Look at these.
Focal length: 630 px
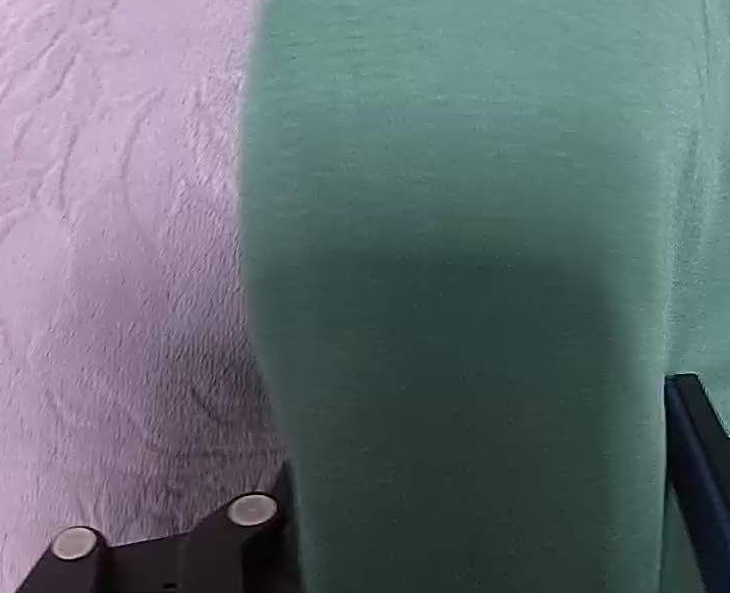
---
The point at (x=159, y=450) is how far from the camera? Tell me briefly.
Around 13.0 cm.
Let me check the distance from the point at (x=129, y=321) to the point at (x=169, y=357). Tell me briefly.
Looks like 1.1 cm.
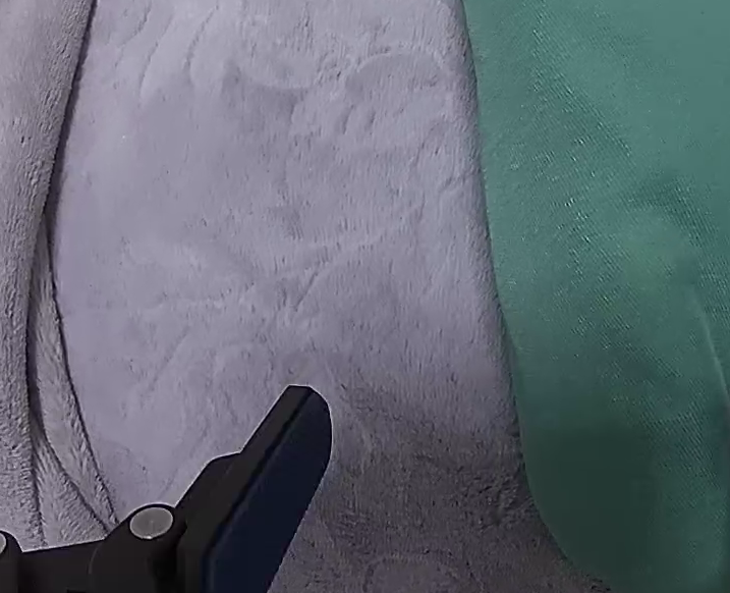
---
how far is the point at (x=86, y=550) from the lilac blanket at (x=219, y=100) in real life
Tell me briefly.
About 12.7 cm, straight-line.
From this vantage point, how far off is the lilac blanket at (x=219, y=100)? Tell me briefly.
It's 17.0 cm away.
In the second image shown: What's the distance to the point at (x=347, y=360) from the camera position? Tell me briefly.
That's 16.1 cm.
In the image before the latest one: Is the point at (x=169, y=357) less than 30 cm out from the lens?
yes
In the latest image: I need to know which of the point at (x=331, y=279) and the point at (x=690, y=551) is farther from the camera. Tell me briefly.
the point at (x=331, y=279)
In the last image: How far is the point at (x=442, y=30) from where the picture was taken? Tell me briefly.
About 16.3 cm.
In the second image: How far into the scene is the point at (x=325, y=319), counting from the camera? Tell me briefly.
Close to 16.3 cm.
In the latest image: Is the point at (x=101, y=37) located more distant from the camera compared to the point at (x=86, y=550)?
yes
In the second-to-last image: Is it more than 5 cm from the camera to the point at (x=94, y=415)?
yes
